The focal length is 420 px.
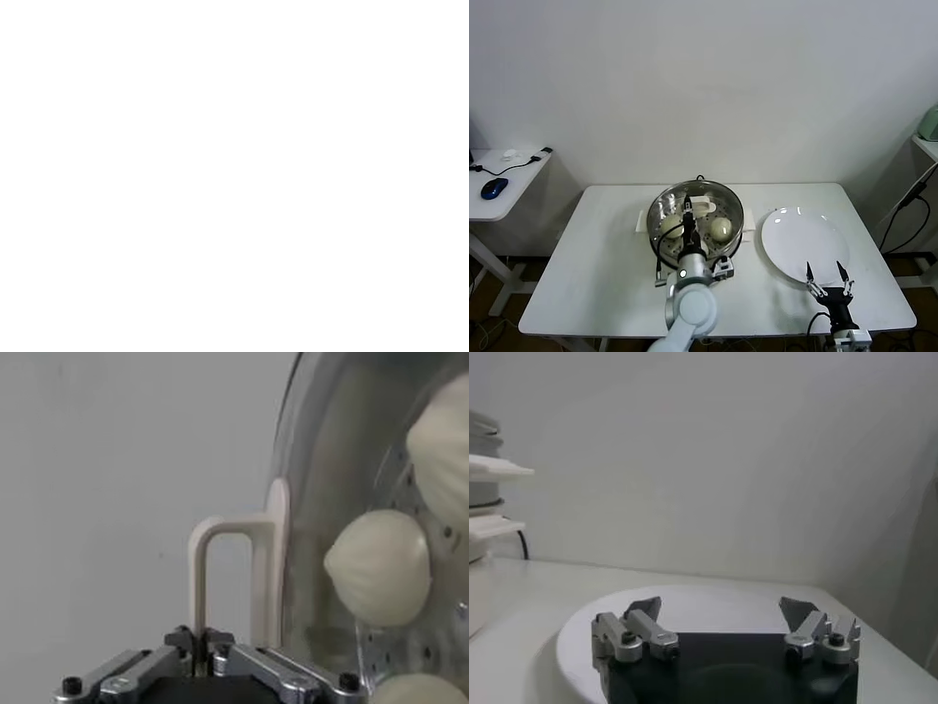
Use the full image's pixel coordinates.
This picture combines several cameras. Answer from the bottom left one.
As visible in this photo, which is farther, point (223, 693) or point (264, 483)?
point (264, 483)

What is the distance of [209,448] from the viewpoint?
52.5cm

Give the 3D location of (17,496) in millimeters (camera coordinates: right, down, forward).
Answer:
(-278, -41, 501)

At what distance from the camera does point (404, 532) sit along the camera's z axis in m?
0.269

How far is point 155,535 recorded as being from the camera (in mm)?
534

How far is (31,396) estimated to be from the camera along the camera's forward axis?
0.484 metres

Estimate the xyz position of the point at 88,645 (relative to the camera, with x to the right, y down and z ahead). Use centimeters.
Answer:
(-20.0, 16.0, 54.6)

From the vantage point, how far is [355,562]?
10.98 inches

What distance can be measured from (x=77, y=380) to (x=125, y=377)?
5.7 centimetres

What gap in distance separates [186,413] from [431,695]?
39.9 centimetres

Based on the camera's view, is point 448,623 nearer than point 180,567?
Yes

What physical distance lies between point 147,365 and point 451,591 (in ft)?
1.331

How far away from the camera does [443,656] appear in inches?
9.93

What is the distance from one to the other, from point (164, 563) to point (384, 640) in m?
0.305

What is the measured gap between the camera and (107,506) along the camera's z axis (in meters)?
0.518

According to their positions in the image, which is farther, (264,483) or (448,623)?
(264,483)

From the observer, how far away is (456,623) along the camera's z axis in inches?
9.55
